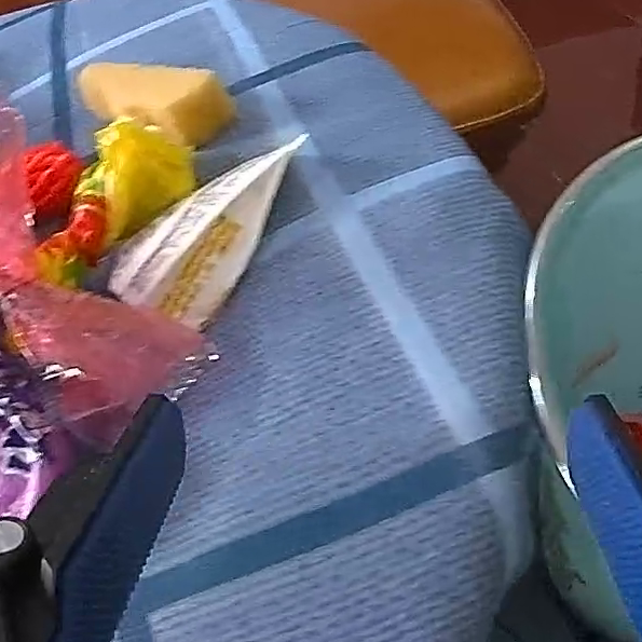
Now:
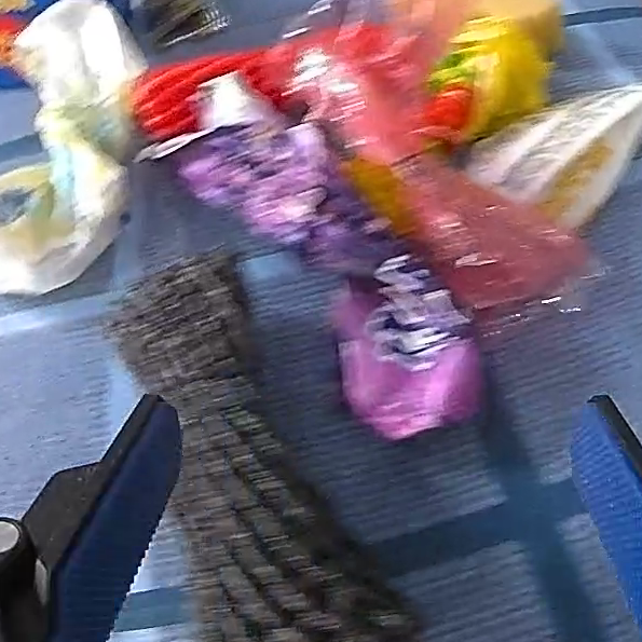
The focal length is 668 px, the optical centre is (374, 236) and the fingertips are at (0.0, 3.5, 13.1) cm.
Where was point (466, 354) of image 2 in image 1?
[43, 467]
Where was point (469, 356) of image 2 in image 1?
[48, 468]
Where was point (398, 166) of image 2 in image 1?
[4, 299]
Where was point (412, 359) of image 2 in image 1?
[28, 471]
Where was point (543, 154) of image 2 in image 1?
[165, 249]
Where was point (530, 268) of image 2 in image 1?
[123, 373]
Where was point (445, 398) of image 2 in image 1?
[30, 507]
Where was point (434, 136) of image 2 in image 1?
[73, 251]
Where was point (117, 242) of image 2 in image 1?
out of view
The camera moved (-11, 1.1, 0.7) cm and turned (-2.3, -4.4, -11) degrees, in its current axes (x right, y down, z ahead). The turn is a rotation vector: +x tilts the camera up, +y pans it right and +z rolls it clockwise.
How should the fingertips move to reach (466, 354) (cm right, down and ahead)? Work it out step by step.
Match in image 1: (43, 467)
Lens distortion: too large to triangulate
Estimated depth ≈ 16.1 cm
Right of the camera = (x - centre x) * depth / focal length = (466 - 374) * 16.1 / 668 = 2.2 cm
Down from the camera = (y - centre y) * depth / focal length = (354 - 236) * 16.1 / 668 = 2.8 cm
Offset = (right, down, depth) - fingertips = (2.2, 2.8, 16.1) - (0.0, 3.5, 13.1) = (2.2, -0.7, 3.0) cm
Between the fingers? no
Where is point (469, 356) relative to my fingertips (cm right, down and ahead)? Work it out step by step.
Match in image 1: (48, 468)
Lens distortion: too large to triangulate
Estimated depth ≈ 16.2 cm
Right of the camera = (x - centre x) * depth / focal length = (469 - 374) * 16.2 / 668 = 2.3 cm
Down from the camera = (y - centre y) * depth / focal length = (356 - 236) * 16.2 / 668 = 2.9 cm
Offset = (right, down, depth) - fingertips = (2.3, 2.9, 16.2) - (0.0, 3.5, 13.1) = (2.3, -0.6, 3.1) cm
Between the fingers? no
